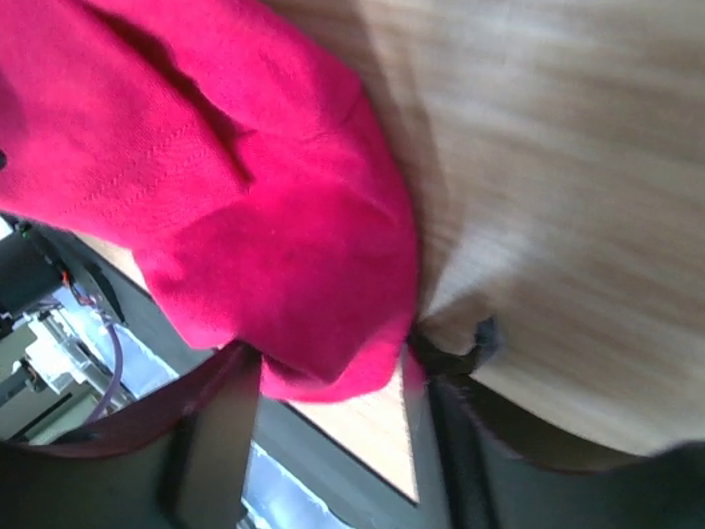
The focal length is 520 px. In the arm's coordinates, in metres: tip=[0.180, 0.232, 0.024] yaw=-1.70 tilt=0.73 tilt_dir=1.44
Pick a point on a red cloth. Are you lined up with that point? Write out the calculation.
Red cloth: at (168, 120)
Where the gripper would land if lowered vertically: (330, 342)
Error right in the picture ≈ -0.042 m
Error up in the picture ≈ 0.058 m
Picture right, in the arm's axes = (cos(yaw), sin(yaw)) = (cos(-1.70), sin(-1.70)) = (-0.129, -0.992)
Picture up, in the arm's axes = (-sin(yaw), cos(yaw)) = (0.992, -0.129)
Move = error right × picture right + error up × picture up = -0.042 × (-0.129, -0.992) + 0.058 × (0.992, -0.129) = (0.063, 0.034) m
Goal = tip + move = (0.180, 0.232) + (0.063, 0.034) = (0.243, 0.266) m
Distance to move = √(0.063² + 0.034²) = 0.072 m
Lined up (within 0.02 m)? 0.072 ≥ 0.02, so no
